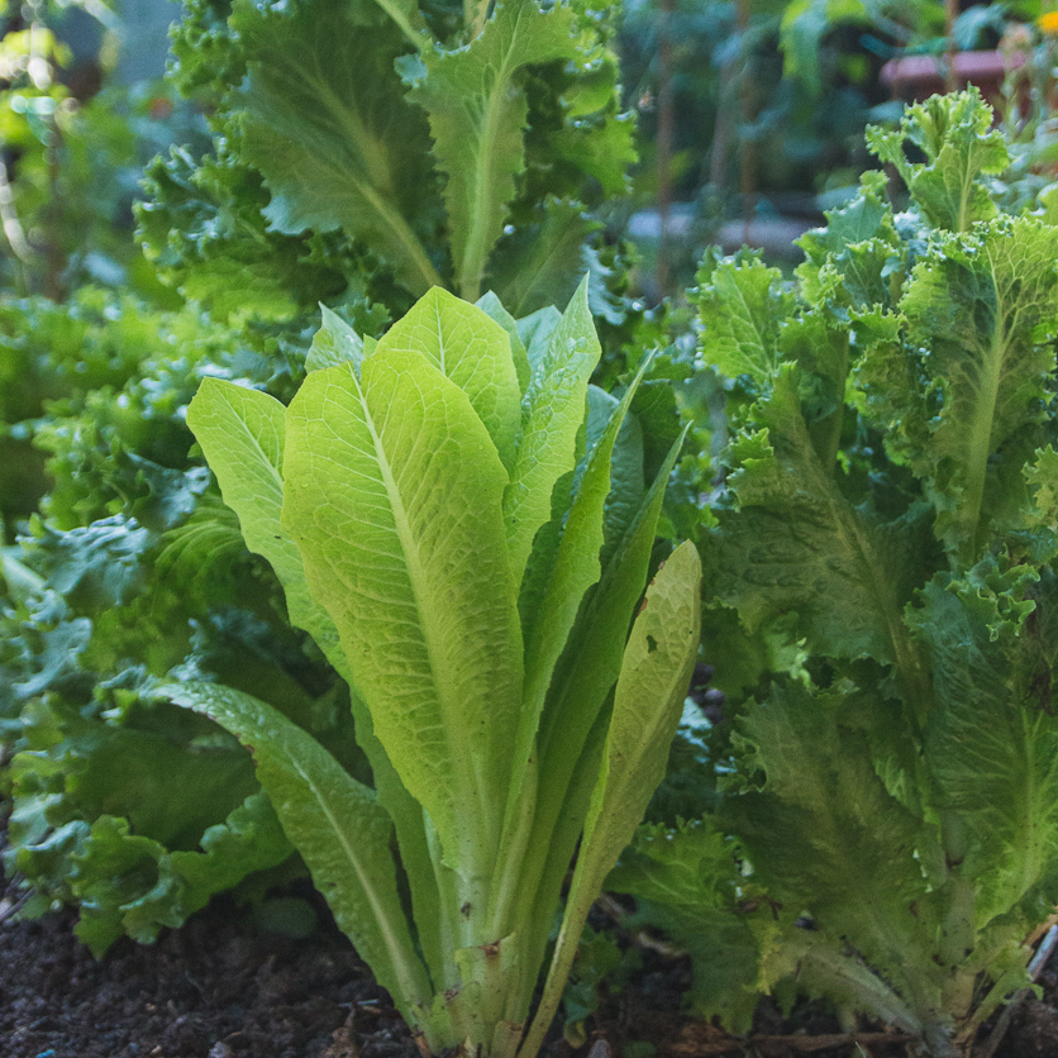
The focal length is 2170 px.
From where the picture was taken, the light green lettuce leaf at x=413, y=577 is about 80 cm away.
The estimated depth of the small twig on soil at x=1033, y=976 from the camera is 95 cm.
Comparing how far the leafy green plant at x=924, y=600 and pixel x=405, y=185 are from the camera, the nearer is the leafy green plant at x=924, y=600.
Pixel x=1014, y=906 is at a depth of 85 cm.
Pixel x=168, y=533 has a depth from the camera of 96 cm.
The camera sees pixel x=1006, y=508 at a depth of 85 cm.
